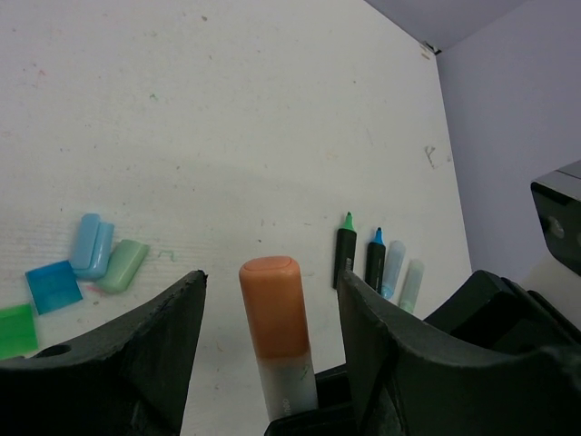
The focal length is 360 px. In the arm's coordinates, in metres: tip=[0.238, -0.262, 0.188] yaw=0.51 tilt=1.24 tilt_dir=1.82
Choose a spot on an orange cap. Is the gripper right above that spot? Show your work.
Orange cap: pixel (270, 285)
Where the gripper would land: (276, 279)
Error right in the picture ~ -0.012 m
Error up in the picture ~ -0.005 m
Picture right, in the arm's axes = (cos(yaw), sin(yaw)) = (cos(0.51), sin(0.51)) = (0.873, 0.488)
Picture up, in the arm's axes = (-sin(yaw), cos(yaw)) = (-0.488, 0.873)
Move = error right * picture right + error up * picture up = -0.012 * (0.873, 0.488) + (-0.005) * (-0.488, 0.873) = (-0.008, -0.010) m
Target = tip + move = (0.238, -0.262) + (-0.008, -0.010) = (0.230, -0.272) m
Length of the move = sqrt((-0.008)**2 + (-0.010)**2) = 0.013 m
Lined up (within 0.02 m)? 0.013 < 0.02, so yes
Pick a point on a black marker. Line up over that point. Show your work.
Black marker: pixel (346, 233)
Where the gripper would land: (276, 279)
Error right in the picture ~ 0.217 m
Error up in the picture ~ 0.094 m
Picture right, in the arm's axes = (cos(yaw), sin(yaw)) = (cos(0.51), sin(0.51)) = (0.873, 0.488)
Picture up, in the arm's axes = (-sin(yaw), cos(yaw)) = (-0.488, 0.873)
Move = error right * picture right + error up * picture up = 0.217 * (0.873, 0.488) + 0.094 * (-0.488, 0.873) = (0.144, 0.188) m
Target = tip + move = (0.238, -0.262) + (0.144, 0.188) = (0.382, -0.074) m
Length of the move = sqrt(0.144**2 + 0.188**2) = 0.237 m
Lined up before moving (within 0.02 m)? 0.237 >= 0.02, so no
